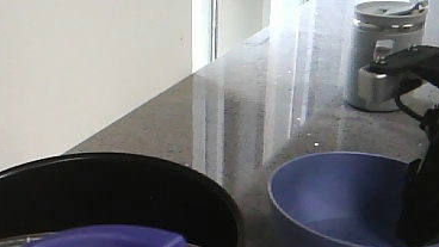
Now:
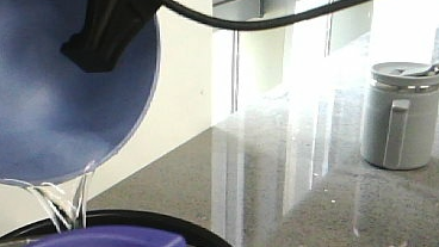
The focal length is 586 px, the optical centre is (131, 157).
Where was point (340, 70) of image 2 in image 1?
[320, 15]
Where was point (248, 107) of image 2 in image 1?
[229, 54]
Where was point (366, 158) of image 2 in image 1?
[349, 100]
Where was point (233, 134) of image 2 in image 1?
[213, 81]
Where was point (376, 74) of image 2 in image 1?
[359, 14]
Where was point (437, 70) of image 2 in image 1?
[421, 9]
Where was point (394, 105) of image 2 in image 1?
[377, 45]
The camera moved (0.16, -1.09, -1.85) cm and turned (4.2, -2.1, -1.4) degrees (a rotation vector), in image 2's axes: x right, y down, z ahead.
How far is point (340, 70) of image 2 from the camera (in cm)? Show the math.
Same point in image 1: (320, 15)
Lens distortion: small
Without the rotation = (320, 15) rotated by (-4.2, 2.1, 1.4) degrees = (344, 63)
Shift in y = 63 - 70 = -7 px, too small to triangulate
Estimated depth ~ 121.0 cm
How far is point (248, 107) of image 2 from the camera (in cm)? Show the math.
Same point in image 1: (229, 54)
Lens distortion: small
Without the rotation = (229, 54) rotated by (-4.2, 2.1, 1.4) degrees = (252, 100)
Shift in y = 100 - 107 = -7 px, too small to triangulate
Estimated depth ~ 102.1 cm
